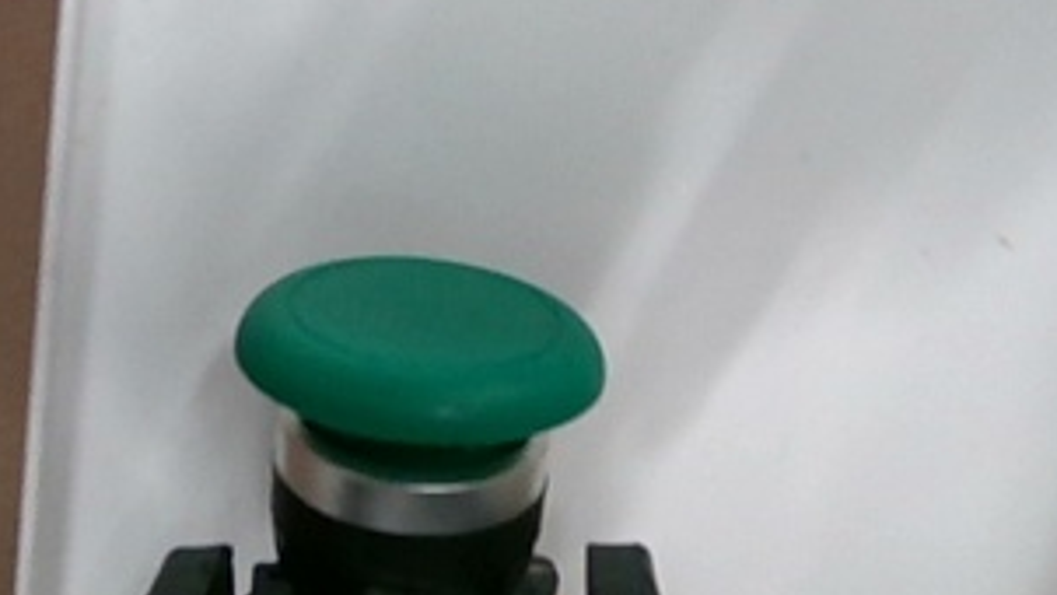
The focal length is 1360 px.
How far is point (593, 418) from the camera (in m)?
0.19
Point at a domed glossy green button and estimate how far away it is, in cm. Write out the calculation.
Location: (404, 351)
Opposite edges: (239, 351), (600, 351)
Size in pixels = 600 - 239 = 361 px
Actual size: about 3.6 cm
Depth = focal length * actual size / size in pixels = 1360 * 3.6 / 361 = 13.6 cm
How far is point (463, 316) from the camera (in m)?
0.14
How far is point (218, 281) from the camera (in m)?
0.17
